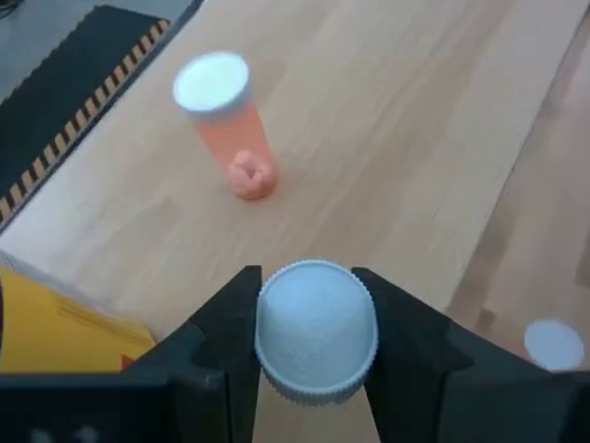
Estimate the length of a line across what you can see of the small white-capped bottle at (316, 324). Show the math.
Real span: about 2.8 cm
Edges: (316, 260), (316, 404)
Span in pixels = 404 - 260 = 144 px
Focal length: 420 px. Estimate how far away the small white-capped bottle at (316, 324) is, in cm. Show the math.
Distance = focal length * real span / span in pixels = 420 * 2.8 / 144 = 8.2 cm
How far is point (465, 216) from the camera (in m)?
0.16
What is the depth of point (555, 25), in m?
0.19
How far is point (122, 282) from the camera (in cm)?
18.0
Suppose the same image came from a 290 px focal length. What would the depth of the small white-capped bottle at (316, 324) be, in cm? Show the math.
Distance = focal length * real span / span in pixels = 290 * 2.8 / 144 = 5.6 cm
